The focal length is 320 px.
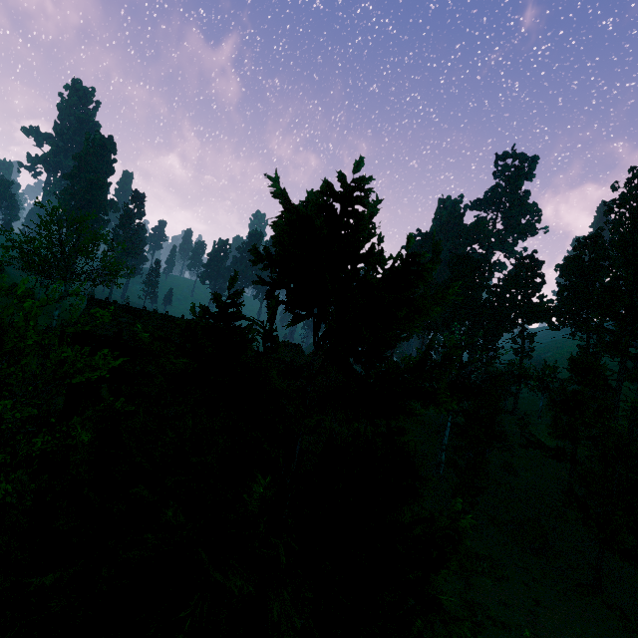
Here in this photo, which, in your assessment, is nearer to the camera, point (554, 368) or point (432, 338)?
point (432, 338)

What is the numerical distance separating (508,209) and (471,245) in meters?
14.6

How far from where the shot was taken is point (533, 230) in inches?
2798

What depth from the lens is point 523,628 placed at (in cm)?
1416

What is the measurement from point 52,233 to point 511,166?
9016 cm

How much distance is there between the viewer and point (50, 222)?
36688 millimetres

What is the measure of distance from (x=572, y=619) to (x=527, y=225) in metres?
74.6

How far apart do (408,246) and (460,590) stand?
2019cm

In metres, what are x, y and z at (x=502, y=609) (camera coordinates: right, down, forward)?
(8.68, 13.71, 15.05)

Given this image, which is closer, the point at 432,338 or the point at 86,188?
the point at 432,338

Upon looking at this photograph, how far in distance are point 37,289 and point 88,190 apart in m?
28.6

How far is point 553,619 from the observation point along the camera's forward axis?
15133 mm

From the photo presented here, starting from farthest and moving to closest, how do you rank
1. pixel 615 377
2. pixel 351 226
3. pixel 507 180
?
pixel 507 180
pixel 615 377
pixel 351 226

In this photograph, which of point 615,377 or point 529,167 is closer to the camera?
point 615,377

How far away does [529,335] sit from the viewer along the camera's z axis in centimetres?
5475

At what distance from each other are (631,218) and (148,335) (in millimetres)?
61099

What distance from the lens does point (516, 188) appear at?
77812mm

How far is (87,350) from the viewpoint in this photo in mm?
9703

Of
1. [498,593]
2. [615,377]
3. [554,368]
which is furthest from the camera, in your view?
[615,377]

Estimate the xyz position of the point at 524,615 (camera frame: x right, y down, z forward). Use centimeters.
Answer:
(966, 1392, 1498)

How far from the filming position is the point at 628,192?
51844 millimetres

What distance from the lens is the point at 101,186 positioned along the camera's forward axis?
79.6 m

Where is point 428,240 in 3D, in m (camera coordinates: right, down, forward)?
(25.47, -18.26, 74.44)
